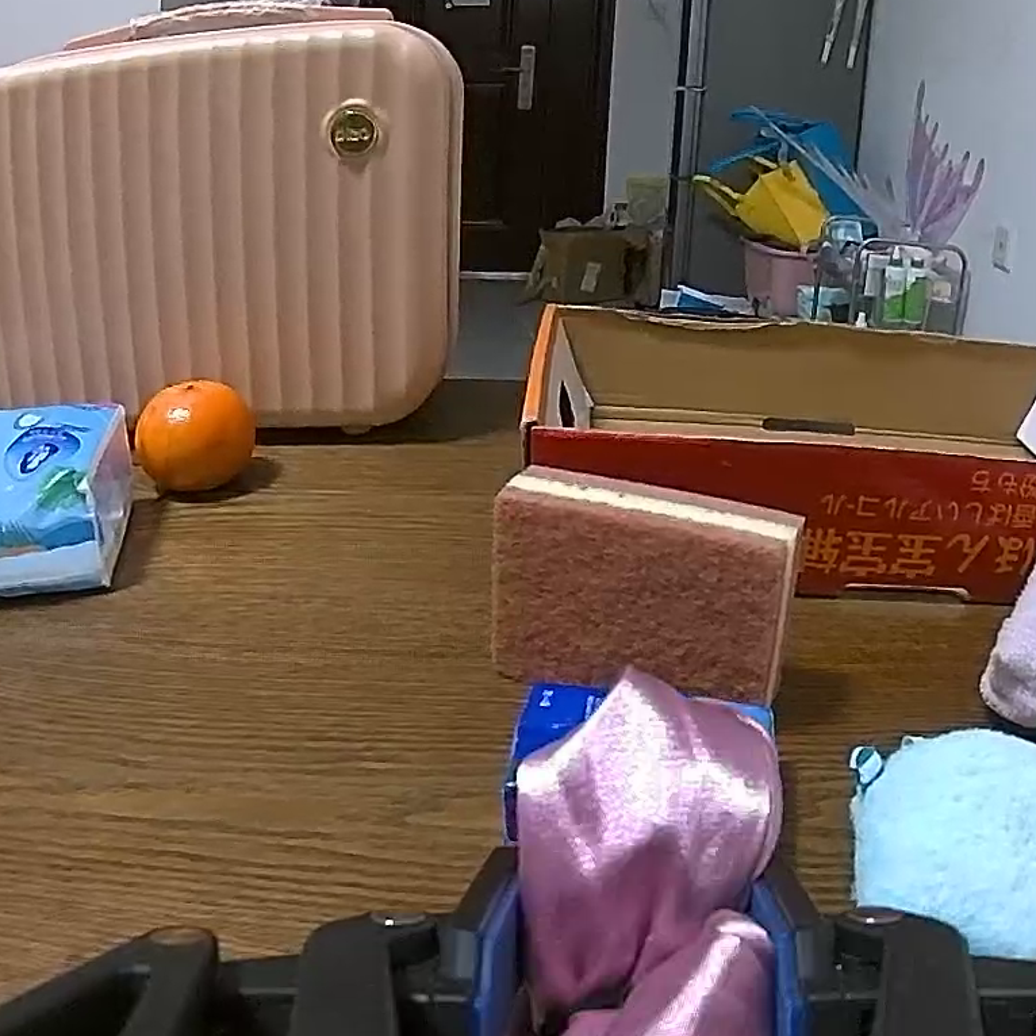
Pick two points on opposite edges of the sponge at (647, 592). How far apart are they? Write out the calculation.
Physical size ~ 9.9 cm
Edges: (493, 568), (787, 615)
Size in the image = sqrt((787 - 493)**2 + (615 - 568)**2) = 298 px
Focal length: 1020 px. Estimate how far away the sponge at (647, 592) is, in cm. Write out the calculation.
Distance from the camera = focal length * physical size / size in the image = 1020 * 9.9 / 298 = 33.9 cm
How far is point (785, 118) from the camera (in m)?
2.52
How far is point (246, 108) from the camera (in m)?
0.45
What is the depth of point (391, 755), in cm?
31.7
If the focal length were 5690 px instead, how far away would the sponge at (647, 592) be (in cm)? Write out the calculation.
Distance from the camera = focal length * physical size / size in the image = 5690 * 9.9 / 298 = 189.0 cm
